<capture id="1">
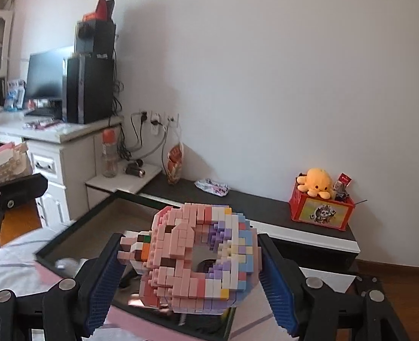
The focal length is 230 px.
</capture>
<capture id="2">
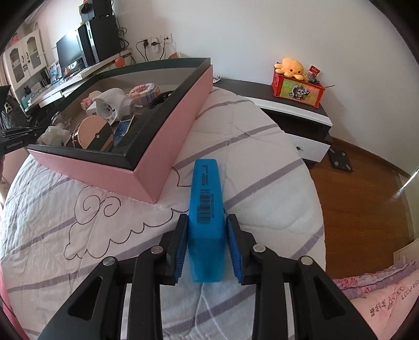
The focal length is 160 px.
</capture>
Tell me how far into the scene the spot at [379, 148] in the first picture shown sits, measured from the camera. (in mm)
1121
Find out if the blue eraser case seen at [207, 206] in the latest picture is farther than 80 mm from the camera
yes
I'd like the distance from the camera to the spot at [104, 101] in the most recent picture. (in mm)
164
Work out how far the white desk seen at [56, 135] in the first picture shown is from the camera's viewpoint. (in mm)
890
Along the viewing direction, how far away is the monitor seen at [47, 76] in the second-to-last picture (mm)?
1226
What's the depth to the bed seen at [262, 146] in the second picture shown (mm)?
163
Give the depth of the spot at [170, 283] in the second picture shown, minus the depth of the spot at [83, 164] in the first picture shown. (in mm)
-1029
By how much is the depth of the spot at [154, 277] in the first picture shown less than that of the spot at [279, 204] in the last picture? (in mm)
42
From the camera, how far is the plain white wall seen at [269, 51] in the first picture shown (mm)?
1102
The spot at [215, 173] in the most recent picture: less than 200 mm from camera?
yes
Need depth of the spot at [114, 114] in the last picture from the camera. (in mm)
185
